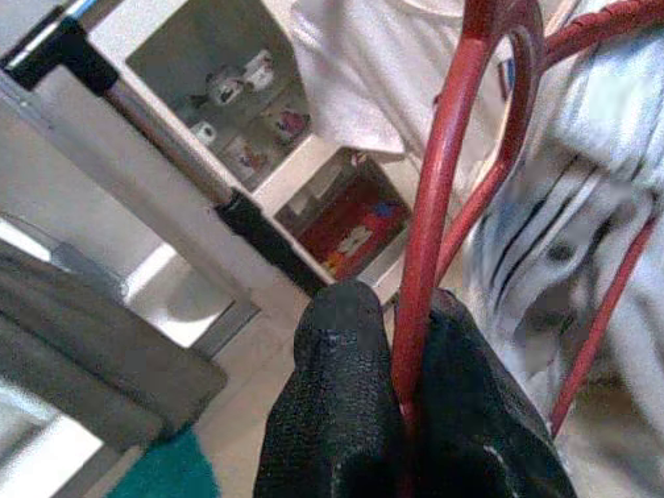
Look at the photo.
The distance between the lens and the point at (52, 290) is one thousand sixty-three millimetres.
The point at (33, 368) has a depth from the camera of one thousand sixty-three millimetres.
The range from the camera to the point at (330, 15) is five hundred forty-three millimetres.
The camera sees the point at (311, 314) at a depth of seventy-eight millimetres.
The distance from the camera to the point at (282, 262) is four hundred eighty millimetres.
